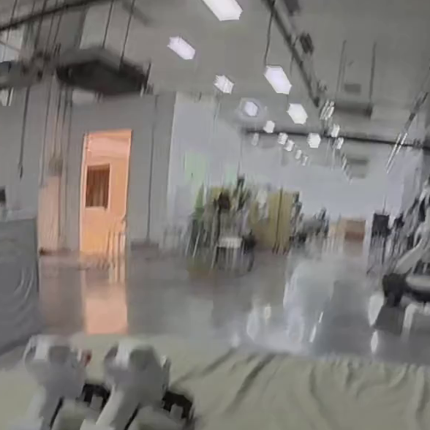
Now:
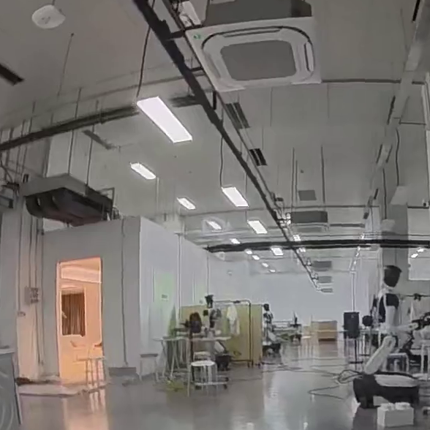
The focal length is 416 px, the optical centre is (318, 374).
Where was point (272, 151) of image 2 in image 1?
[322, 39]
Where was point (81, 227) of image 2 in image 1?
[113, 99]
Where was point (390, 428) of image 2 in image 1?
[416, 330]
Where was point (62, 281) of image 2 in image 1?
[88, 154]
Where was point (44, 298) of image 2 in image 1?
[69, 170]
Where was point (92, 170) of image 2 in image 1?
[129, 42]
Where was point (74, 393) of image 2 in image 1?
[93, 266]
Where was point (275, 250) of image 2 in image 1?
[312, 140]
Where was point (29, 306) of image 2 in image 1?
[52, 178]
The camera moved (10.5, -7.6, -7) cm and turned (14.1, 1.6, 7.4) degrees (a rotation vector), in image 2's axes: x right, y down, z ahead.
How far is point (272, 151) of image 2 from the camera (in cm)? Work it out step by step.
Same point in image 1: (322, 39)
Lens distortion: too large to triangulate
Estimated depth ≈ 777.2 cm
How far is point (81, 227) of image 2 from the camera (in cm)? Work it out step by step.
Same point in image 1: (113, 99)
Lens distortion: too large to triangulate
Estimated depth ≈ 673.3 cm
